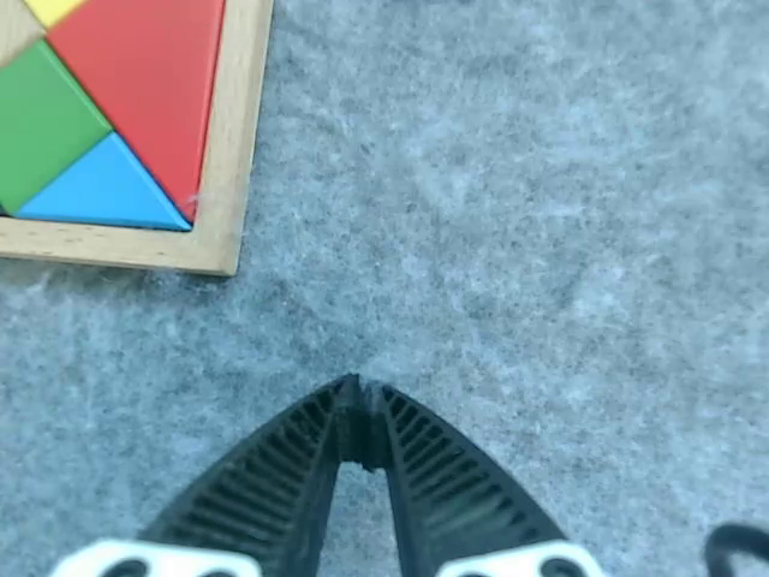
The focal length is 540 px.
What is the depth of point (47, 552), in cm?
13.5
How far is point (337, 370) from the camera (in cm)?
13.6
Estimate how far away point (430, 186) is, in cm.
14.1
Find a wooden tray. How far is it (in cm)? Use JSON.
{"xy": [238, 120], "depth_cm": 13.9}
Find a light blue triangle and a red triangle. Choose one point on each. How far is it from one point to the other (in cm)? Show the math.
Light blue triangle: pixel (106, 194), depth ≈ 13.7 cm
Red triangle: pixel (150, 72), depth ≈ 14.1 cm
Gap in the image plane ≈ 3.4 cm
Depth gap = 14.1 - 13.7 = 0.4 cm
Distance = sqrt(gap in the image plane^2 + depth gap^2) = sqrt(3.4^2 + 0.4^2) = 3.4 cm
